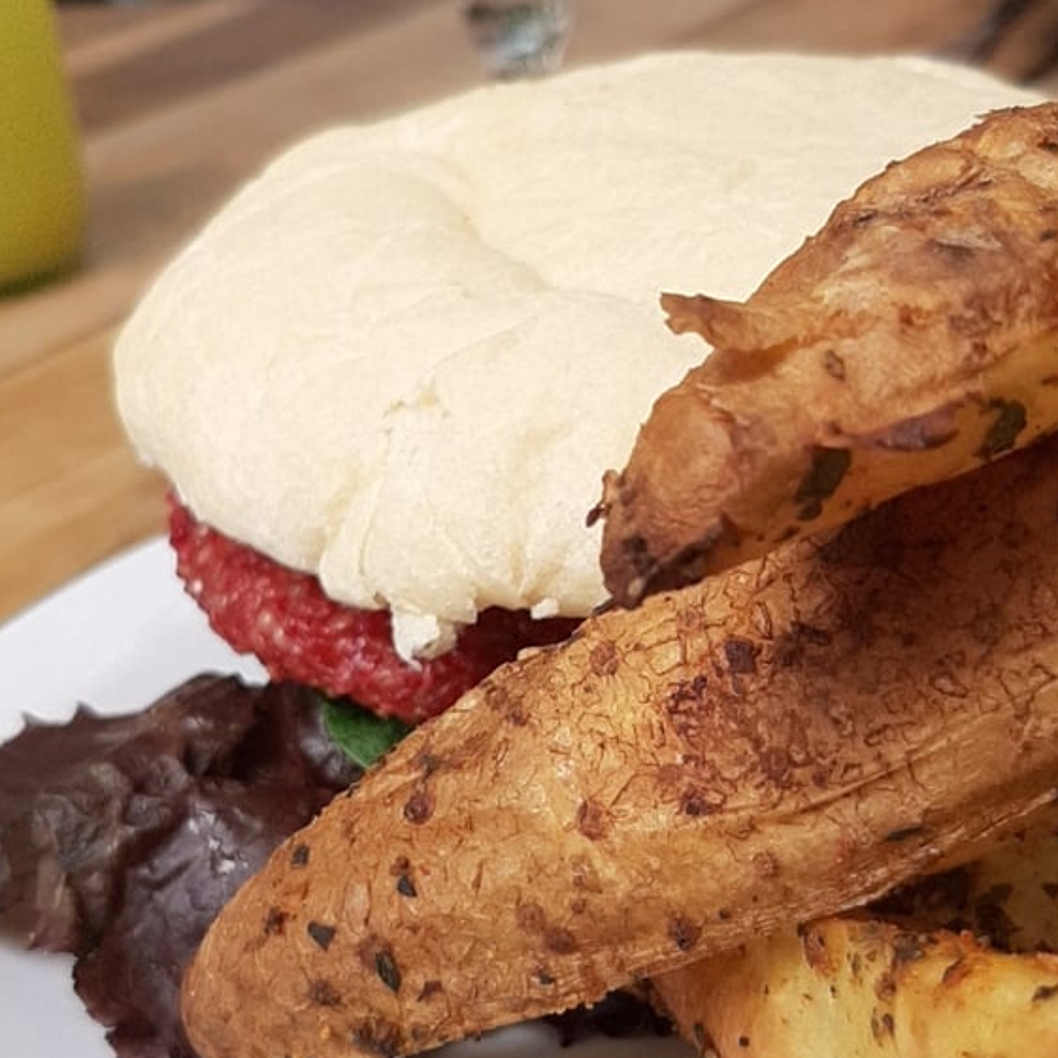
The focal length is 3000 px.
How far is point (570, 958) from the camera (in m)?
0.267
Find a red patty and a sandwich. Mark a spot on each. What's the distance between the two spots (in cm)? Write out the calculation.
Red patty: at (334, 630), depth ≈ 33.0 cm
Sandwich: at (478, 347), depth ≈ 31.3 cm
Offset in the image plane ≈ 3.4 cm
Depth offset = 33.0 - 31.3 = 1.7 cm
Straight-line distance = √(offset in the image plane² + depth offset²) = √(3.4² + 1.7²) = 3.8 cm
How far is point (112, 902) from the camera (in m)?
0.324
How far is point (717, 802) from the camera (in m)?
0.256
